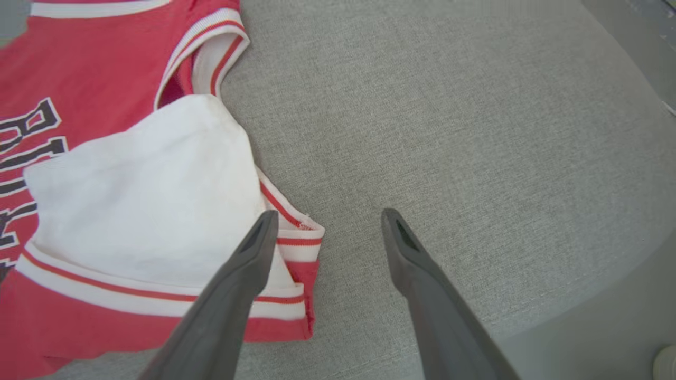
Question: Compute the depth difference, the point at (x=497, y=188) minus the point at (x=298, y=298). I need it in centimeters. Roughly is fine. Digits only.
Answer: 2

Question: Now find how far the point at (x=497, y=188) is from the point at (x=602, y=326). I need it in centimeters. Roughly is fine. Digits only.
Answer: 10

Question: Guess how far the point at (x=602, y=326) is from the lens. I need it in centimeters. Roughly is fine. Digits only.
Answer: 14

